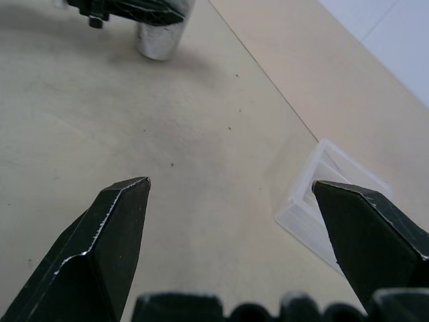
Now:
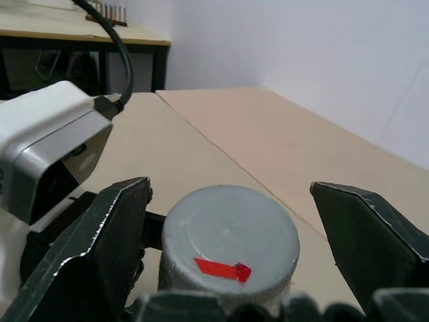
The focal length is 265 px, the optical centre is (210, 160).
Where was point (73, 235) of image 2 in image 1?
on the gripper
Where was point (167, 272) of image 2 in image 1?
moved
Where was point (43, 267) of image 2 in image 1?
on the gripper
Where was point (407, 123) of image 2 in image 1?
[391, 29]
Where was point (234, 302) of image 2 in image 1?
on the gripper
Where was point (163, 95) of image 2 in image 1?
out of view
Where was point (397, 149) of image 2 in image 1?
[372, 56]
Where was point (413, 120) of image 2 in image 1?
[399, 27]
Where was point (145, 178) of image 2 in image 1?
on the gripper
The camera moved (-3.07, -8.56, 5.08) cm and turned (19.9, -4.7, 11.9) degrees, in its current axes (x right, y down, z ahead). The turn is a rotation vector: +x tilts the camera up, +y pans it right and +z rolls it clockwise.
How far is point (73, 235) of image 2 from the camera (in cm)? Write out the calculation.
Match in image 1: it moves with the camera, so can't triangulate
Depth by eye: about 6.2 cm
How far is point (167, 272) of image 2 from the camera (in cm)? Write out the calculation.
Match in image 1: it moved, so can't triangulate
Depth by eye: about 7.8 cm
